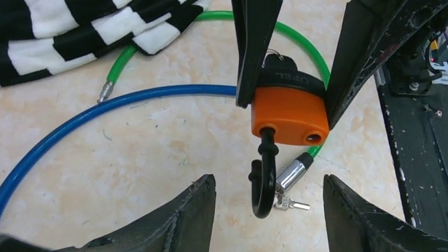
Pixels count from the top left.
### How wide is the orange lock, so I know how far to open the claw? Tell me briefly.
Maybe 0.041 meters.

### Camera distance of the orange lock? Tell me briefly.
Its depth is about 0.165 meters.

